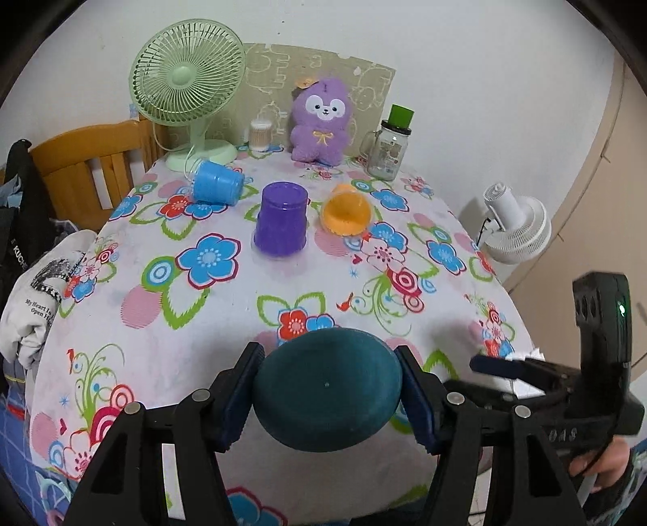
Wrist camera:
Once the image is turned upside down by a half-turn rotation, is the purple plush toy on the left or right of the blue cup seen at (216, 185)?
Left
The blue cup seen at (216, 185) is not as close as the purple plush toy to which side edge of the photo, right or left?
Right
Turn the image a quarter turn counterclockwise. Which of the purple cup seen at (282, 223) or the purple plush toy would then be further left?
The purple plush toy
Is this statement false or true: the purple plush toy is larger than the blue cup seen at (216, 185) in real life?
True
Rejecting the object shown lower in the frame, which of the purple cup seen at (282, 223) or the purple plush toy would be chosen?
The purple plush toy
